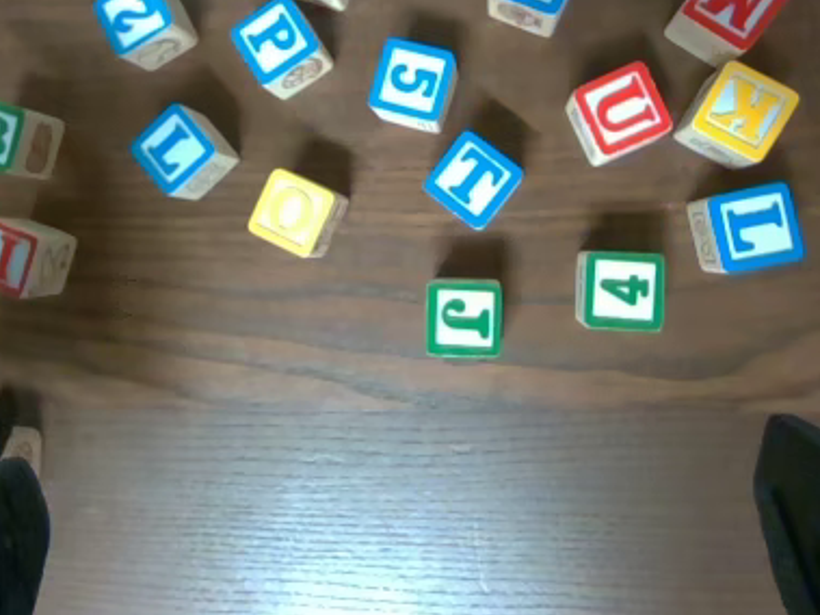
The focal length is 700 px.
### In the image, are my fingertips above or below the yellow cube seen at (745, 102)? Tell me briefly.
In the image, the fingertips are below the yellow cube seen at (745, 102).

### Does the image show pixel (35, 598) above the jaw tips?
No.

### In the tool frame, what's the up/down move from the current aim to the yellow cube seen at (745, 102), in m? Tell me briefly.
0.008 m up relative to the gripper axis.

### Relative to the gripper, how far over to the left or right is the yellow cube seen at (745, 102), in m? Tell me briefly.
0.141 m right.

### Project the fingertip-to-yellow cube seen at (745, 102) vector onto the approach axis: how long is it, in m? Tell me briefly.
About 0.197 m, forward only.

